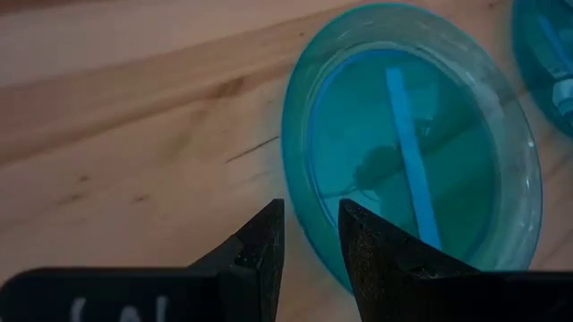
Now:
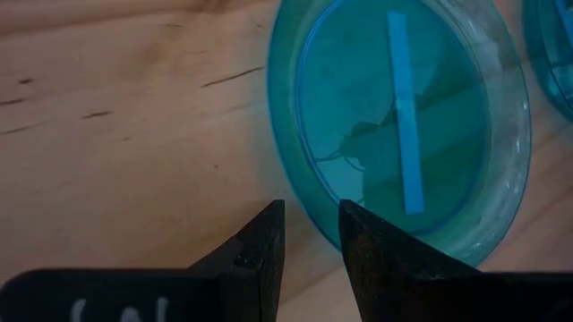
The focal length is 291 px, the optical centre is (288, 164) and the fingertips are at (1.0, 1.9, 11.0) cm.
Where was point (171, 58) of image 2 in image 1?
[199, 140]
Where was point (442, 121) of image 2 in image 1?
[451, 162]
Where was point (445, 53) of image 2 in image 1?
[443, 96]
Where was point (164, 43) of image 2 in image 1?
[192, 128]
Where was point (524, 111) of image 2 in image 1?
[529, 147]
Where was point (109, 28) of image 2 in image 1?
[147, 123]
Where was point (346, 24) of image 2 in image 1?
[348, 87]
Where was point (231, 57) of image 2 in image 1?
[248, 132]
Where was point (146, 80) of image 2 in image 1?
[179, 163]
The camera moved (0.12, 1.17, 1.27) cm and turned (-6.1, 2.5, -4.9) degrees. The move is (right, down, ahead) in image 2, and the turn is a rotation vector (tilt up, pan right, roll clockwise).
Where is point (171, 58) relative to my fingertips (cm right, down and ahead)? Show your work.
Match in image 1: (199, 140)
Lens distortion: small
With the camera's turn undone = (199, 140) rotated by (6.1, -2.5, 4.9) degrees = (187, 99)
Disparity in y = 99 − 58 = 41 px
Pixels from centre = 99 − 164 = -65 px
Depth = (focal length × move down − pixels from centre × move ahead) / disparity = (291 × 1.17 − (-65) × 1.27) / 41 = (340.47 − (-82.55)) / 41 = 423.02 / 41 = 10.3 cm
Right of the camera = (x − centre x) × depth / focal length = (171 − 288) × 10.3 / 291 = -4.1 cm
Down from the camera = (y − centre y) × depth / focal length = (58 − 164) × 10.3 / 291 = -3.8 cm
From the fingertips = (right, down, depth) − fingertips = (-4.1, -3.8, 10.3) − (1.0, 1.9, 11.0) = (-5.1, -5.7, -0.7) cm
Between the fingers? no
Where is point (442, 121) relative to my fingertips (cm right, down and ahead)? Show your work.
Match in image 1: (451, 162)
Lens distortion: small
With the camera's turn undone = (451, 162) rotated by (6.1, -2.5, 4.9) degrees = (436, 144)
Disparity in y = 144 − 121 = 23 px
Pixels from centre = 144 − 164 = -20 px
Depth = (focal length × move down − pixels from centre × move ahead) / disparity = (291 × 1.17 − (-20) × 1.27) / 23 = (340.47 − (-25.4)) / 23 = 365.87 / 23 = 15.9 cm
Right of the camera = (x − centre x) × depth / focal length = (442 − 288) × 15.9 / 291 = 8.4 cm
Down from the camera = (y − centre y) × depth / focal length = (121 − 164) × 15.9 / 291 = -2.3 cm
From the fingertips = (right, down, depth) − fingertips = (8.4, -2.3, 15.9) − (1.0, 1.9, 11.0) = (7.4, -4.2, 4.9) cm
Between the fingers? no
